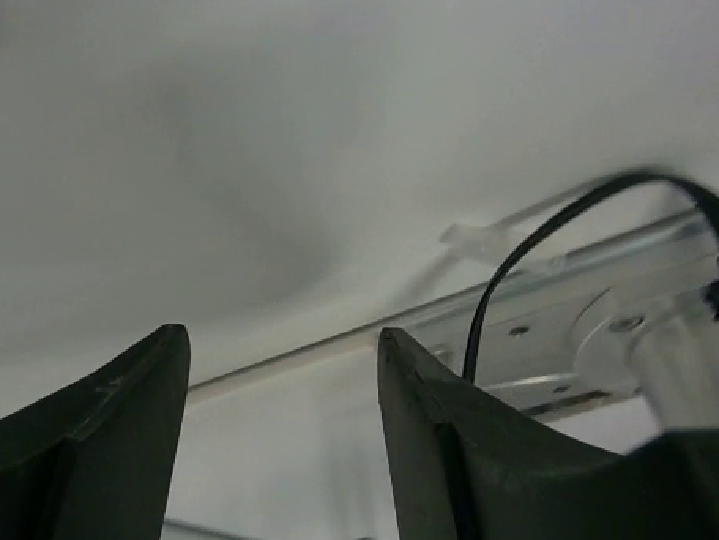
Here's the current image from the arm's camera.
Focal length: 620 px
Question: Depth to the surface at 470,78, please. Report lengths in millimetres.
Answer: roughly 130 mm

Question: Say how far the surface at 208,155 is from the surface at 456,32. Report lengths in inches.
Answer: roughly 2.4 in

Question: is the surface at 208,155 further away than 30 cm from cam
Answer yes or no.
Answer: no

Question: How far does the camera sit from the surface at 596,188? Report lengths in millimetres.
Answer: roughly 163 mm

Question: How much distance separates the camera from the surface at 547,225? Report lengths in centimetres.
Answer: roughly 17.0 cm

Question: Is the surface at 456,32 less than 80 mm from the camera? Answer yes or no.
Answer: no

